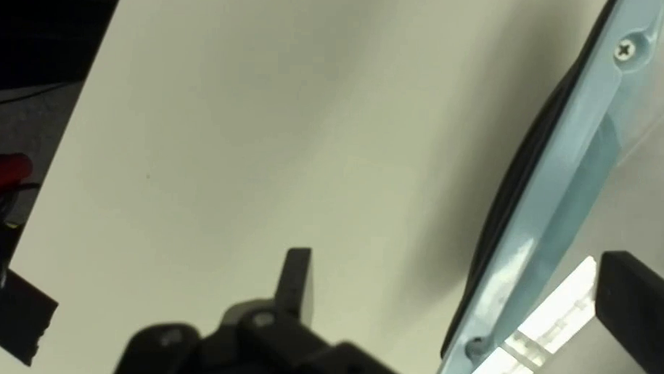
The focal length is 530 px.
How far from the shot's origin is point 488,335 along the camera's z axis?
0.150m

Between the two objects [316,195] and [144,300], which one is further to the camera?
[144,300]

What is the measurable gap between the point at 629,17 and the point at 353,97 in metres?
0.106

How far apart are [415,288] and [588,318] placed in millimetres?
70

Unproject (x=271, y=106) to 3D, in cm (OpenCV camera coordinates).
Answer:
(-2.5, -3.3, 21.8)

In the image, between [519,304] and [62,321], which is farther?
[62,321]

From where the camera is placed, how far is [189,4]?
21.4 cm

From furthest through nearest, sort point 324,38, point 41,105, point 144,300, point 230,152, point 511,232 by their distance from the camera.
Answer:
point 41,105 > point 144,300 > point 230,152 > point 324,38 > point 511,232

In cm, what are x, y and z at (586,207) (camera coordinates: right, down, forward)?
(6.7, 0.5, 13.8)

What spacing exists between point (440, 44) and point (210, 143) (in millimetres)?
103

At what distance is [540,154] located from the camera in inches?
5.38

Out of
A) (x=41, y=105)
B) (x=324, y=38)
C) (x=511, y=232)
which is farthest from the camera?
(x=41, y=105)

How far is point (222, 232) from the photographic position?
0.240m

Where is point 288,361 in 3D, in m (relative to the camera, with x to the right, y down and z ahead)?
(-0.008, 0.032, 0.097)

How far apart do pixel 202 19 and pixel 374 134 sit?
0.082 metres

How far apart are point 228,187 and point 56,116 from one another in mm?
1030

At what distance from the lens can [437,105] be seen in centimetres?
20.2

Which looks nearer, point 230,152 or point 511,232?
point 511,232

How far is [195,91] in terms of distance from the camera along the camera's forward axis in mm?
224

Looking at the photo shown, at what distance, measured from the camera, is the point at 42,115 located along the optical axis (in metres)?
1.121

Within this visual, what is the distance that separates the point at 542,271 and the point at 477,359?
0.033 metres

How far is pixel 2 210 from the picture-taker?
17.38 inches

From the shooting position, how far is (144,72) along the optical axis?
22.7cm
